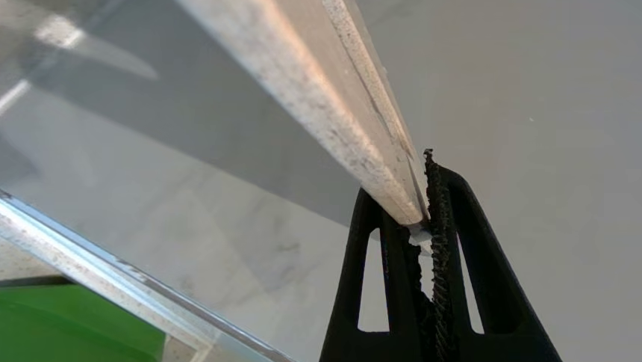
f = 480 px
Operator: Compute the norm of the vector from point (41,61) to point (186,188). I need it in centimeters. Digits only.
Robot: 12
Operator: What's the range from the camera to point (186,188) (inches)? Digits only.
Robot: 9
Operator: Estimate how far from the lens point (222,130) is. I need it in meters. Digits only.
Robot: 0.24
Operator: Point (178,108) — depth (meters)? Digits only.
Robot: 0.25
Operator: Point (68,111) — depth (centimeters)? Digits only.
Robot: 27
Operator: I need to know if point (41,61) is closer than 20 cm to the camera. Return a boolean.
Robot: false
